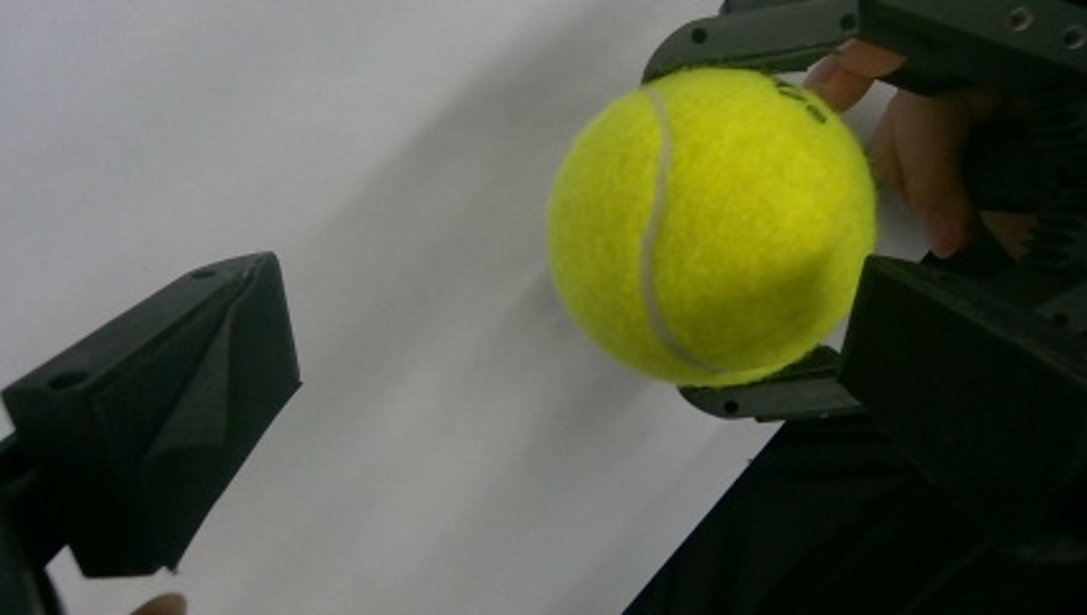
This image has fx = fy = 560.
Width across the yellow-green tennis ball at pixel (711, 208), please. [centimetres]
6.2 cm.
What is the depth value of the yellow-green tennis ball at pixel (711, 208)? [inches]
3.7 in.
